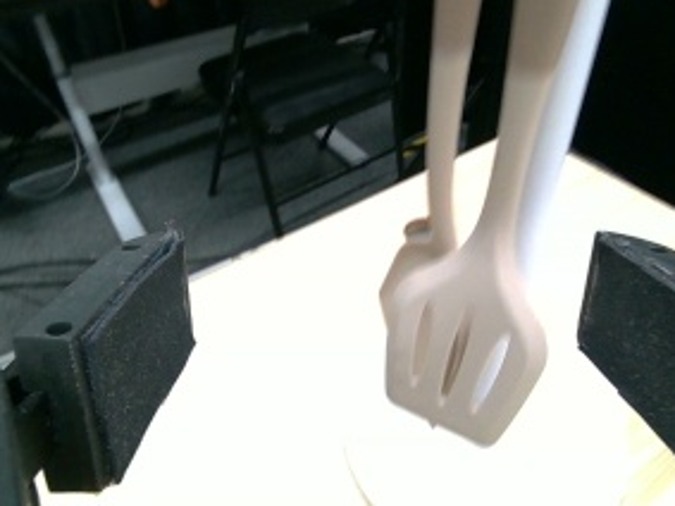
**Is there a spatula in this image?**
Yes.

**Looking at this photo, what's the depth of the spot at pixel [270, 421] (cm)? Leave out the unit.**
40.5

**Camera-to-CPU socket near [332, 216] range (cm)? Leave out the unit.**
Not found.

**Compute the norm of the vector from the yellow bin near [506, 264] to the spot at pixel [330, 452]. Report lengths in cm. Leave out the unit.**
No yellow bin in view.

